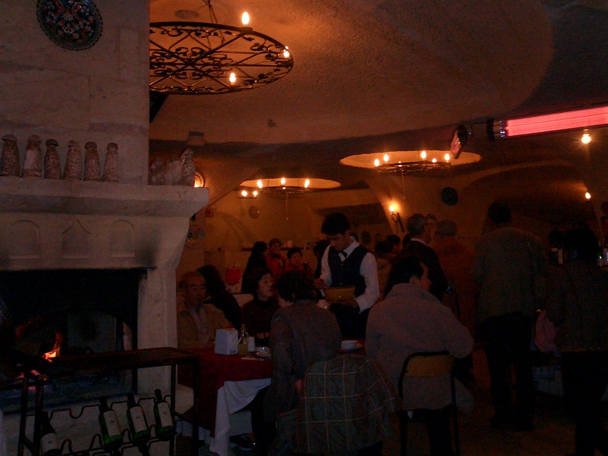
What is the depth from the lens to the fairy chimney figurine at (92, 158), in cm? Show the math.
Edge pixels: (92, 141), (92, 180)
True size parallel to the image plane ≈ 18.7 cm
Apparent size = 180 - 141 = 39 px
Focal length ≈ 650 px
Depth = focal length × true size / apparent size = 650 × 18.7 / 39 = 311.7 cm
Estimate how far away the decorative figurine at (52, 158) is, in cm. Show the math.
Edge pixels: (51, 138), (53, 179)
True size parallel to the image plane ≈ 19.0 cm
Apparent size = √((53 - 51)² + (179 - 138)²) = 41 px
Depth = focal length × true size / apparent size = 650 × 19.0 / 41 = 301.2 cm
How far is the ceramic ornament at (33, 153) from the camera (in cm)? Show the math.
Edge pixels: (35, 135), (31, 177)
True size parallel to the image plane ≈ 19.4 cm
Apparent size = √((35 - 31)² + (177 - 135)²) = 42 px
Depth = focal length × true size / apparent size = 650 × 19.4 / 42 = 300.2 cm
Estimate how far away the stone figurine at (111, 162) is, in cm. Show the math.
Edge pixels: (114, 142), (109, 182)
True size parallel to the image plane ≈ 19.4 cm
Apparent size = √((114 - 109)² + (182 - 142)²) = 40 px
Depth = focal length × true size / apparent size = 650 × 19.4 / 40 = 315.2 cm
